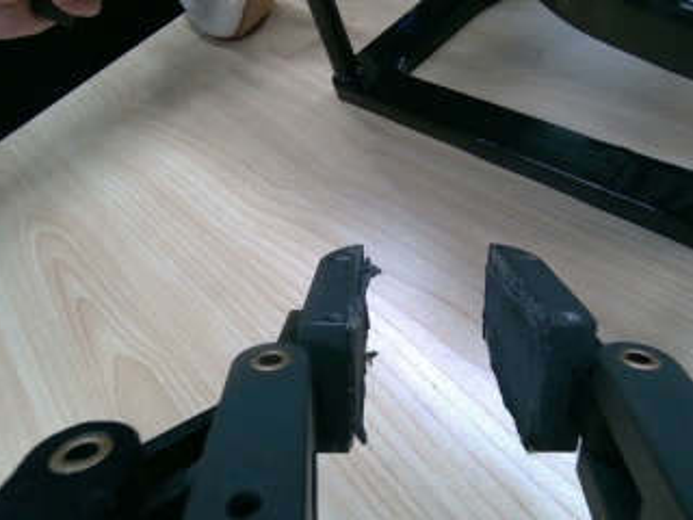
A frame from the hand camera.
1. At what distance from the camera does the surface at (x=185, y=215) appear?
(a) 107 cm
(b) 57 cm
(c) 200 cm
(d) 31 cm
(d) 31 cm
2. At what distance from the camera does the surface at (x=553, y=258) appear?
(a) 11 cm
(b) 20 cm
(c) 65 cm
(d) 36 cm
(b) 20 cm
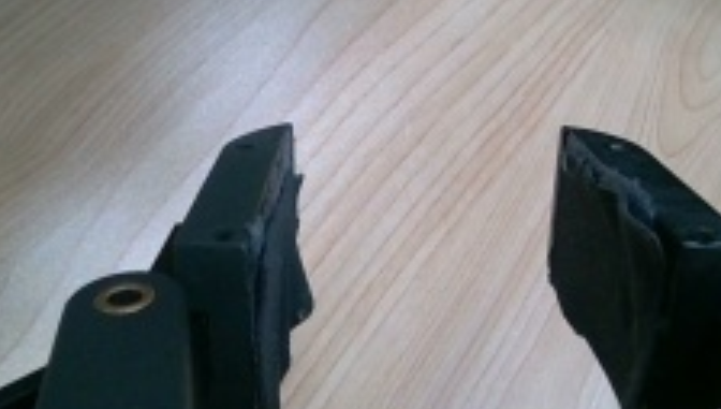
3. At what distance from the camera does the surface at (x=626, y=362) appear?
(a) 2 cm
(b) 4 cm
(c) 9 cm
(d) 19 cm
(c) 9 cm
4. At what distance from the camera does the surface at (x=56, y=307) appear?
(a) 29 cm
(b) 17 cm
(b) 17 cm
